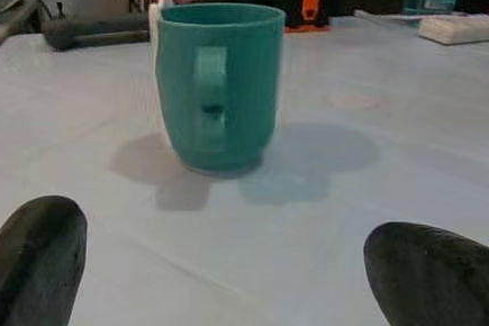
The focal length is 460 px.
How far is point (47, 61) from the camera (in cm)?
55.3
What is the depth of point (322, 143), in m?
0.335
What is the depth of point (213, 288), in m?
0.206
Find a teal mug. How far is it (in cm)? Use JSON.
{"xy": [219, 48], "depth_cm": 23.5}
